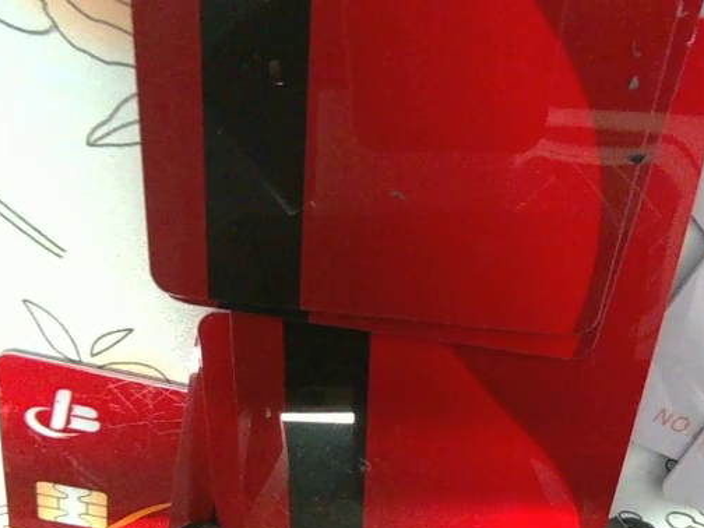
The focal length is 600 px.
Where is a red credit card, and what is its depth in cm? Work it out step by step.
Position in the image: (90, 419)
Opposite edges: (5, 476), (171, 498)
Size in pixels = √((171 − 5)² + (498 − 476)²) = 167 px
Actual size ≈ 2.6 cm
Depth = focal length × actual size ÷ size in pixels = 600 × 2.6 ÷ 167 = 9.3 cm
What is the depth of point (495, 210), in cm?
6.8
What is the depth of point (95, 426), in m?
0.09
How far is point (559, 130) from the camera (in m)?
0.06
